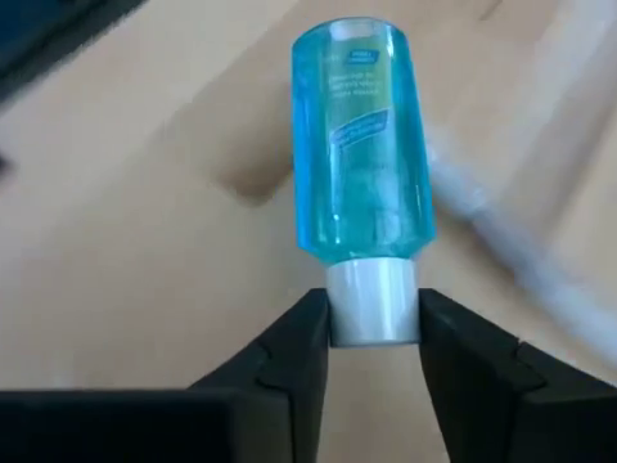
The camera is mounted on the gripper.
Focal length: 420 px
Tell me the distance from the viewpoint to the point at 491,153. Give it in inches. approximately 6.7 in
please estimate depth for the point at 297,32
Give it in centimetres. approximately 18.4 cm
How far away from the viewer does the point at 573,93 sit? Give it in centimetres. approximately 18.5 cm
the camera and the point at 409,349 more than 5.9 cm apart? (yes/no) yes
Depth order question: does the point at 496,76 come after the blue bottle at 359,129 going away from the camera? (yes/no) yes
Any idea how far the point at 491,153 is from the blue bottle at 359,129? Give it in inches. approximately 3.7 in
